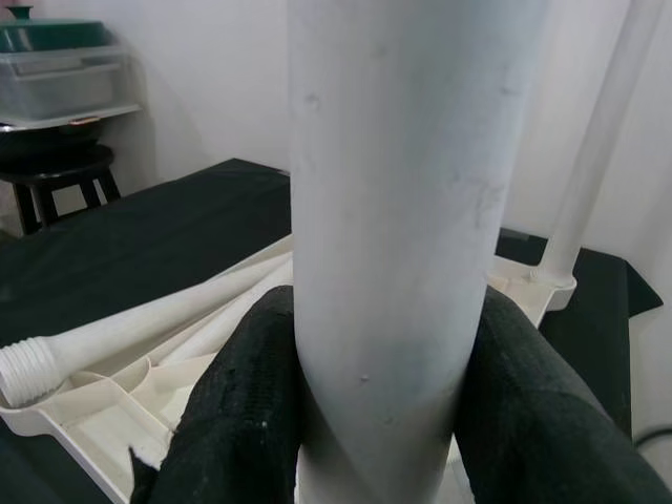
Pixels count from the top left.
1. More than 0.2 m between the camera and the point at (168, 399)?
Yes
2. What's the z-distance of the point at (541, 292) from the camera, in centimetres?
Roughly 53.4 cm
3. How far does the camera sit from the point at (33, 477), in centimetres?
Roughly 34.8 cm
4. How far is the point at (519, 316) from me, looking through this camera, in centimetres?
Roughly 7.3 cm
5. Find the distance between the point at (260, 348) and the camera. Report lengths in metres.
Roughly 0.068 m
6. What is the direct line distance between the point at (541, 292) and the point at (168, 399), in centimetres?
Roughly 44.3 cm
